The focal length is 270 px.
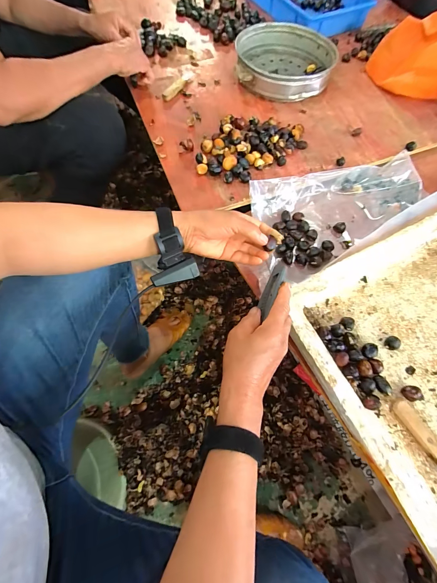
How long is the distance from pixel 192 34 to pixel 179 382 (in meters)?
0.995

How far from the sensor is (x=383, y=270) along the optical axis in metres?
0.468

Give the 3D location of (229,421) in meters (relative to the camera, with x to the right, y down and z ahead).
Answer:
(0.013, 0.136, 0.290)

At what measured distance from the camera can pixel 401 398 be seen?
38.3 centimetres

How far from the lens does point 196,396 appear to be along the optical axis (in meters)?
0.712

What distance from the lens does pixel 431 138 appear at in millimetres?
611

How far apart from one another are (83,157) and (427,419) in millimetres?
761

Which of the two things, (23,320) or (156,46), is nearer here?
(23,320)

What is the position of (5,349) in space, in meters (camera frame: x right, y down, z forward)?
(-0.277, 0.075, 0.371)

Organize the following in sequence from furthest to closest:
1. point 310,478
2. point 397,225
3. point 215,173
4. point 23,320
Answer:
point 310,478 → point 215,173 → point 397,225 → point 23,320

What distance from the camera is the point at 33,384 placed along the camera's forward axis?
39.2cm

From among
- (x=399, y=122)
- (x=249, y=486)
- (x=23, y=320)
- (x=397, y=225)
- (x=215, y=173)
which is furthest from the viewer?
(x=399, y=122)

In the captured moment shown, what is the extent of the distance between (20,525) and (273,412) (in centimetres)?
55.1

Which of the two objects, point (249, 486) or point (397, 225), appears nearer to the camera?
point (249, 486)

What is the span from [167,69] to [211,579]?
937mm

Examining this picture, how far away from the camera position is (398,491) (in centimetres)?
33.3

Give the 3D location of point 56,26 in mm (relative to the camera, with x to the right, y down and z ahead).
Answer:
(-401, -658, 679)

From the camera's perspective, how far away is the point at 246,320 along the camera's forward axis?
352mm

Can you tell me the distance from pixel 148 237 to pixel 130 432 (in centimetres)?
53.7

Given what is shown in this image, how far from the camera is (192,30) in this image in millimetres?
790

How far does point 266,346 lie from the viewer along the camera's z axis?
31.4 cm

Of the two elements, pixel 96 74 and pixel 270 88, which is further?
pixel 270 88

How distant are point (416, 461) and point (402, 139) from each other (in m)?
0.648
